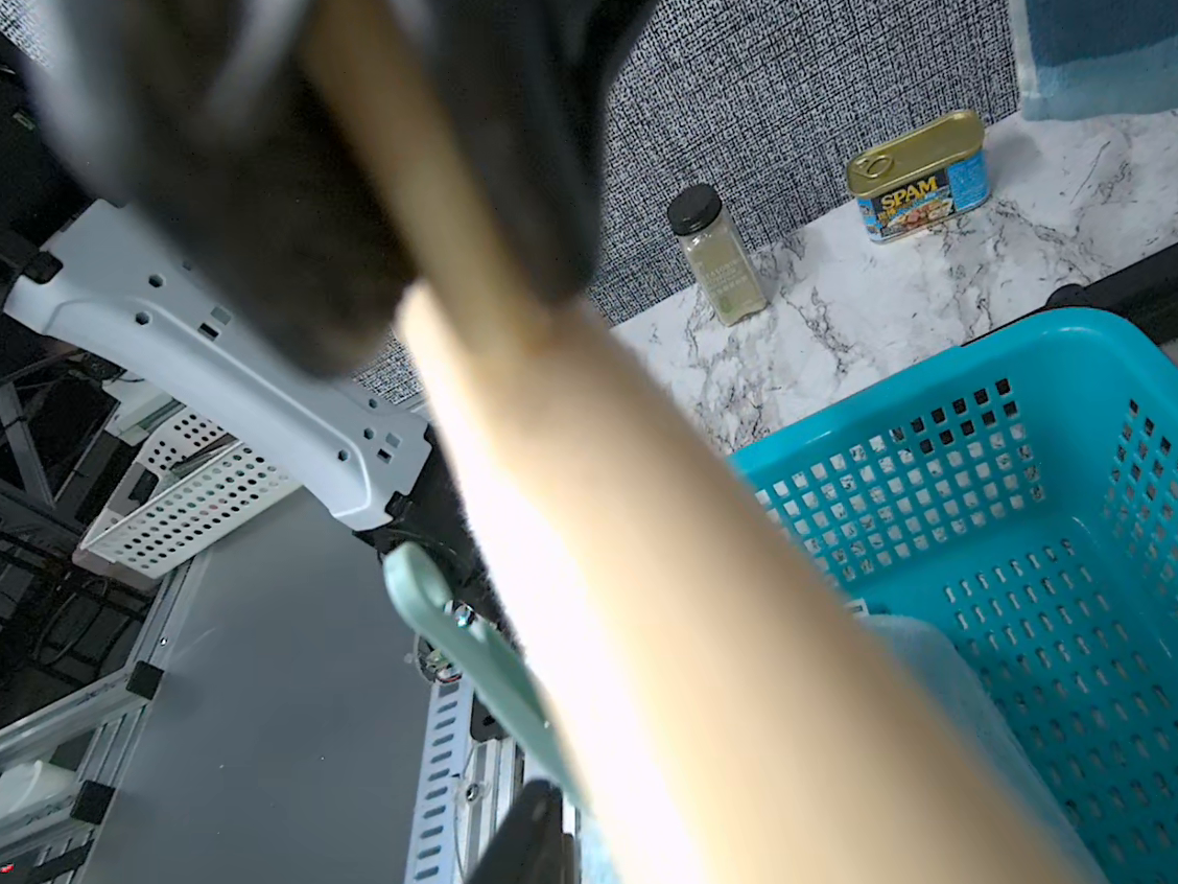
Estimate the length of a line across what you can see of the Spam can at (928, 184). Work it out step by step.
Physical size ≈ 6.5 cm
Edge pixels: (907, 135), (942, 217)
Size in pixels = √((942 - 907)² + (217 - 135)²) = 89 px
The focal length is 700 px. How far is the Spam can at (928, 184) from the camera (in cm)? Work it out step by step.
Depth = focal length · physical size / size in pixels = 700 · 6.5 / 89 = 51.1 cm
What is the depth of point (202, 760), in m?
0.618
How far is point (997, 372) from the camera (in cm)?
32.9
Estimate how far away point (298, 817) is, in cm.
52.0
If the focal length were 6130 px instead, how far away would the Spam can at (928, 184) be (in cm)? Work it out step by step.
Depth = focal length · physical size / size in pixels = 6130 · 6.5 / 89 = 447.7 cm
